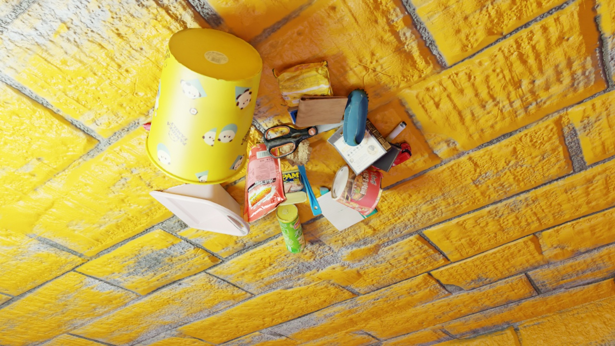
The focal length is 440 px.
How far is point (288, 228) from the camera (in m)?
1.43
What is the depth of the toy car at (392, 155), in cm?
124.4
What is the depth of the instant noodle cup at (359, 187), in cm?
127.3
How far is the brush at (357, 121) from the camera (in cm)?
106.6
